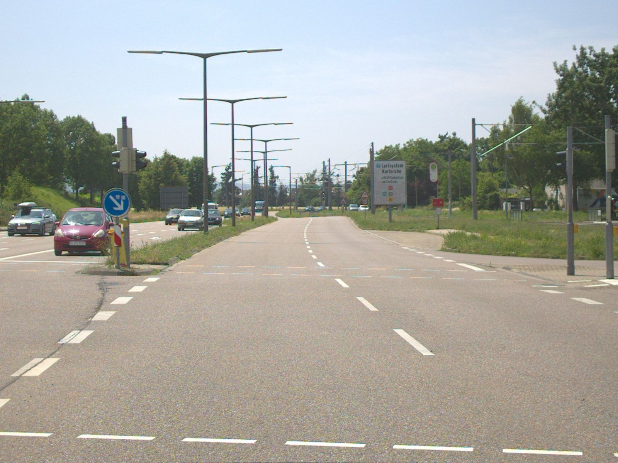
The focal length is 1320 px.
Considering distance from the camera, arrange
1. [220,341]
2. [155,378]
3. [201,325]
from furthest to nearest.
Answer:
[201,325] → [220,341] → [155,378]

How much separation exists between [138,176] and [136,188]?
0.97ft

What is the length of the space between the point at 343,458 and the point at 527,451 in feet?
4.08

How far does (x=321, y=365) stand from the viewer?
508 inches

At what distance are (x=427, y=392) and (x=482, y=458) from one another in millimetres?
2877

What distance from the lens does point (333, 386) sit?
1133cm

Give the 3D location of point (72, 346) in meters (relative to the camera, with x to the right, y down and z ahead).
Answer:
(-2.61, 1.26, 14.59)

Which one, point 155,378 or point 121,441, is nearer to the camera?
point 121,441

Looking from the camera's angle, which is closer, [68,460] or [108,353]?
[68,460]

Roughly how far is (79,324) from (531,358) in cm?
645

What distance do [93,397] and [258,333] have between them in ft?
17.9

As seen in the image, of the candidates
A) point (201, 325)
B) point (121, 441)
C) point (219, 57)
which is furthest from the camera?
point (219, 57)

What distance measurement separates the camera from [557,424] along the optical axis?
9.49m

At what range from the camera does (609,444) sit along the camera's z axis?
8.70m

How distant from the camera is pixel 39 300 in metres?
21.6

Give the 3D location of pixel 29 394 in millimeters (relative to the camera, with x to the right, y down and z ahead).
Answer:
(-2289, 1325, 10788)

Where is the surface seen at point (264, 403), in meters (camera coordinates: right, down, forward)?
(-0.35, 1.34, 10.38)

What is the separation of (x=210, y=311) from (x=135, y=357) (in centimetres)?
596

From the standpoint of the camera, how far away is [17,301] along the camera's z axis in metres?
21.1

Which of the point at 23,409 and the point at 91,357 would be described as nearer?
the point at 23,409

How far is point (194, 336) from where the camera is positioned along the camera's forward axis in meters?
15.8

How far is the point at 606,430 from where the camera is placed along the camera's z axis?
9331mm

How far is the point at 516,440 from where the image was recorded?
28.7ft
